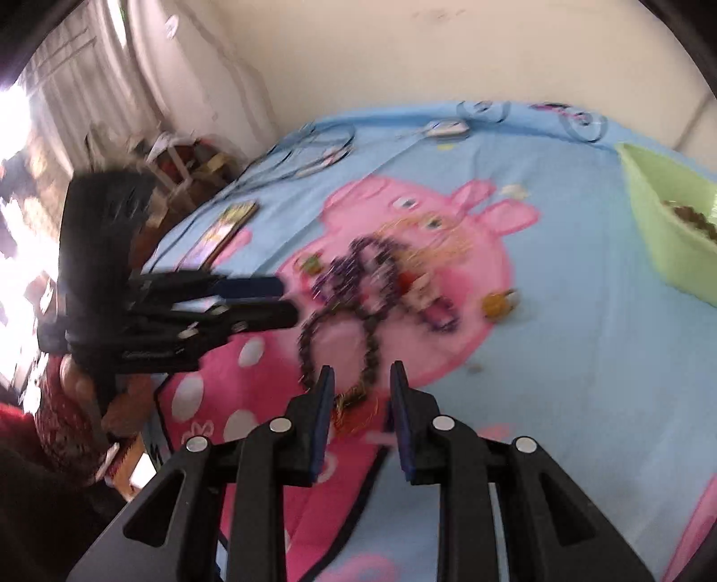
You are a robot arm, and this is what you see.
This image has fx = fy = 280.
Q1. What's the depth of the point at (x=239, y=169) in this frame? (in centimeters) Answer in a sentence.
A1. From the lens, the point at (x=239, y=169) is about 65.3 centimeters away.

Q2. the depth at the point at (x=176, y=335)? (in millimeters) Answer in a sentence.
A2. The point at (x=176, y=335) is at a depth of 101 millimeters.

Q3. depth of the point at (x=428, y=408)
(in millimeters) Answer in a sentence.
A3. The camera sees the point at (x=428, y=408) at a depth of 88 millimeters.

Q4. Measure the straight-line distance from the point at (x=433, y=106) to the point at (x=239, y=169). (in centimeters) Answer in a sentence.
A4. In the real scene, the point at (x=433, y=106) and the point at (x=239, y=169) are separated by 55.1 centimeters, point to point.

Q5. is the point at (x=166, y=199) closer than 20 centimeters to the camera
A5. No.

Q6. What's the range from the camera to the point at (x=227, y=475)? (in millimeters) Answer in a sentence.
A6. The point at (x=227, y=475) lies at roughly 60 millimeters from the camera.

